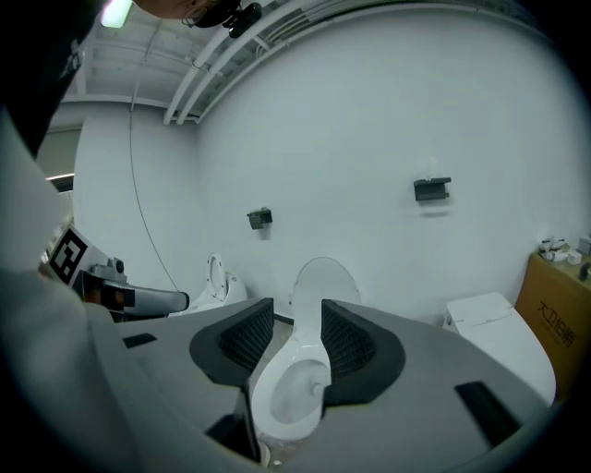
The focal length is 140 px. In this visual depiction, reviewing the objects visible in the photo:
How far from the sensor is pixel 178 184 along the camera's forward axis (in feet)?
4.489

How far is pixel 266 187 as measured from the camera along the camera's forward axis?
1056 millimetres

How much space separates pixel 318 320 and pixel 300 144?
1046 millimetres

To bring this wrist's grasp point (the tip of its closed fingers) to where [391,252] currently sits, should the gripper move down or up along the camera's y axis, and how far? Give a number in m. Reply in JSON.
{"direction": "down", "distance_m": 0.054}

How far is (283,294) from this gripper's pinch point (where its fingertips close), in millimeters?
1198

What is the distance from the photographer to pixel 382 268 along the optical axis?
742mm

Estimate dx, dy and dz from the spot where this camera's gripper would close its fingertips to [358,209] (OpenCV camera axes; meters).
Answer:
(0.361, -0.193, 0.649)

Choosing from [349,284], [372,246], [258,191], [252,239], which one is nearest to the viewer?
[349,284]

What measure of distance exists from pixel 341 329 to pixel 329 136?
0.946 meters

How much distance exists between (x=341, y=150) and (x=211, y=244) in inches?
70.79

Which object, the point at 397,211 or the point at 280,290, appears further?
the point at 280,290

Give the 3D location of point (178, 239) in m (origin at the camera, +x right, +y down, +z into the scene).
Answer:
(-1.382, 0.070, 1.361)

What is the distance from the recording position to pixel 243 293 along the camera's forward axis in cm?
119.4

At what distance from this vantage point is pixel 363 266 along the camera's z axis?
0.803m

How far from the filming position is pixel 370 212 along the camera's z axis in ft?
2.382

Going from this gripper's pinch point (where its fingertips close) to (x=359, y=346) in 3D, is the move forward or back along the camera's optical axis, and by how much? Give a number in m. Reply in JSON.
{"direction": "back", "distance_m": 0.048}

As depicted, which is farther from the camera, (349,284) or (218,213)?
(218,213)

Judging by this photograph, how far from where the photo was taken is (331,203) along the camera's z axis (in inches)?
32.74

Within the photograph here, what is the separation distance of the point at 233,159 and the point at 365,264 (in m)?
1.426

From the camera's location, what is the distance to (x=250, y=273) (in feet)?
4.516

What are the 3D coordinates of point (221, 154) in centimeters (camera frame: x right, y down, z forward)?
(-80.7, -84.6, 127.9)

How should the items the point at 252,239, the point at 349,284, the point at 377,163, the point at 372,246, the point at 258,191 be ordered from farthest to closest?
the point at 252,239 > the point at 258,191 > the point at 372,246 > the point at 377,163 > the point at 349,284

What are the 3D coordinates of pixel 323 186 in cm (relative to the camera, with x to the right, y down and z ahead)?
(16.6, -29.4, 83.2)

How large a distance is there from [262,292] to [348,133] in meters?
1.496

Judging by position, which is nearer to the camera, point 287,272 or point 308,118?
point 308,118

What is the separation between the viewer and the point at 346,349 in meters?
0.068

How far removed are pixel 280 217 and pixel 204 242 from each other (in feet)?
4.047
